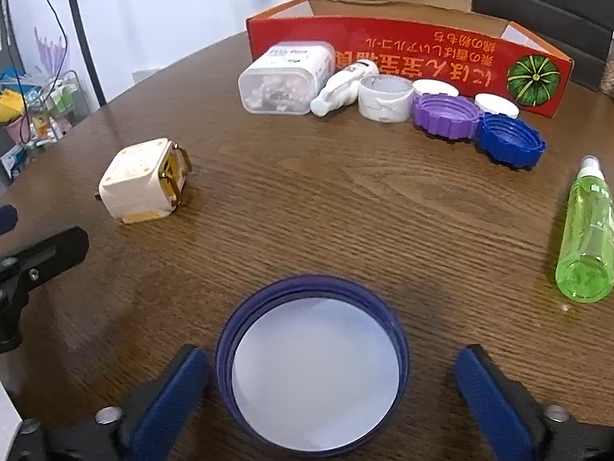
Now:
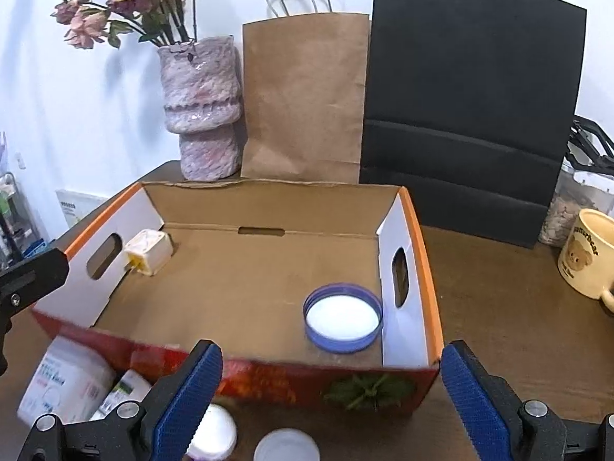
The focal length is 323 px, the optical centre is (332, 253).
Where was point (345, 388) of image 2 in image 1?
[521, 72]
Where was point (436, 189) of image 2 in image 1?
hidden
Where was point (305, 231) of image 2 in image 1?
hidden
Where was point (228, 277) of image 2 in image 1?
hidden
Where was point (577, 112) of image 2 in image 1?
out of view
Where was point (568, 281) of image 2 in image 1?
out of view
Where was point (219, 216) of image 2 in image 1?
hidden
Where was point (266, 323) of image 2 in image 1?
hidden
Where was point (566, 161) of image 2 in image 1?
out of view
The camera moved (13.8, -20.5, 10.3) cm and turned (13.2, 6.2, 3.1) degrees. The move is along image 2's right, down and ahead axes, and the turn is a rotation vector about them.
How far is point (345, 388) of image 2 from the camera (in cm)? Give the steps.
Same point in image 1: (521, 72)
Lens distortion: too large to triangulate
Estimated depth: about 18.1 cm
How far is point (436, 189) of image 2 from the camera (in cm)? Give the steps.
Same point in image 1: hidden, so can't triangulate
Estimated depth: about 38.2 cm
